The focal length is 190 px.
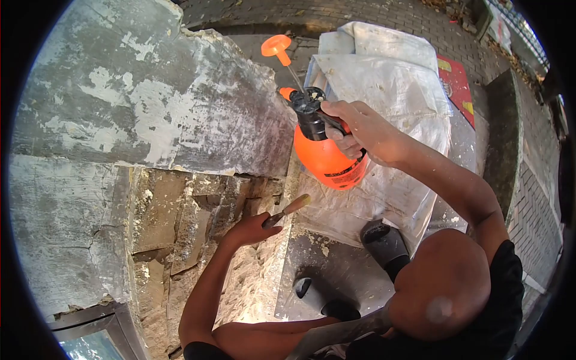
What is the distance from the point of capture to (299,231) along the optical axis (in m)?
0.59

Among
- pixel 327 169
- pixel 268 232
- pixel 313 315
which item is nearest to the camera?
pixel 327 169

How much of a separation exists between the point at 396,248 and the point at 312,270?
0.935 ft

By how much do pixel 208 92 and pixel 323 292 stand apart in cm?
65.4

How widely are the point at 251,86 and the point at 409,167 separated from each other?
28.0 cm

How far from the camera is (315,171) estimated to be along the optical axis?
0.37 m

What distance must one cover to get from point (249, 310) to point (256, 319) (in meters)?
0.13

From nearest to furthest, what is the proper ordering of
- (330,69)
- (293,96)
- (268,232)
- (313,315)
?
(293,96) → (268,232) → (330,69) → (313,315)

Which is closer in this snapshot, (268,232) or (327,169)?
(327,169)

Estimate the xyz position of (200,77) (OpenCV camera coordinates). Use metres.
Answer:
(-0.114, -0.128, 0.185)

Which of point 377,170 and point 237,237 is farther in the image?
point 377,170

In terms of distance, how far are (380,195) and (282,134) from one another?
345 mm

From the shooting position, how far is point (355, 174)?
15.05 inches

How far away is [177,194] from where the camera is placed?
0.26 m

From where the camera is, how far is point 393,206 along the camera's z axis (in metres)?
0.49

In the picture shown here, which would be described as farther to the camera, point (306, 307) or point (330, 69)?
point (306, 307)

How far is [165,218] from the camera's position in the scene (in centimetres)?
24.7

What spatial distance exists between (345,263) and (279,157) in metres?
0.40

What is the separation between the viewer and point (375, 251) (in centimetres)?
47.8

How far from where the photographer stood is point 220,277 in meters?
0.31

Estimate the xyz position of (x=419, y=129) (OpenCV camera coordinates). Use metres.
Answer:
(0.378, -0.151, 0.437)

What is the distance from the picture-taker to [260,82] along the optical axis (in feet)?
0.99

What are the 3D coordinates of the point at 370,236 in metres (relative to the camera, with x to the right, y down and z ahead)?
(0.235, 0.167, 0.496)
